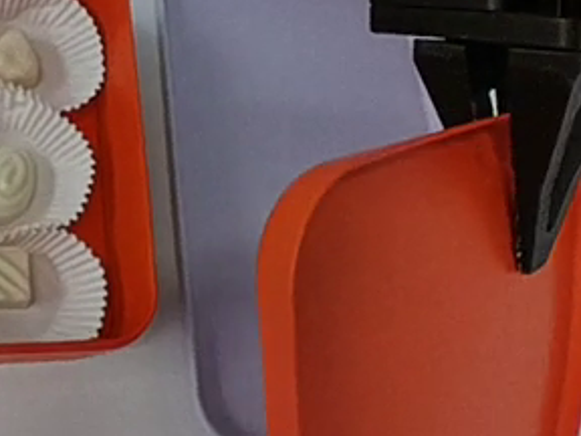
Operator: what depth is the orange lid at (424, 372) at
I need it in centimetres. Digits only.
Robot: 17.9
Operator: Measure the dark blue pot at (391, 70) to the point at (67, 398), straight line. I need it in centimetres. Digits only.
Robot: dark blue pot not visible
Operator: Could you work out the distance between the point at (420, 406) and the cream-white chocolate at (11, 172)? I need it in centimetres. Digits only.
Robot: 21.4
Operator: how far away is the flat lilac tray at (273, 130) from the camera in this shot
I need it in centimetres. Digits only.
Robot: 41.2
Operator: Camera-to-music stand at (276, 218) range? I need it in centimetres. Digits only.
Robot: not in frame
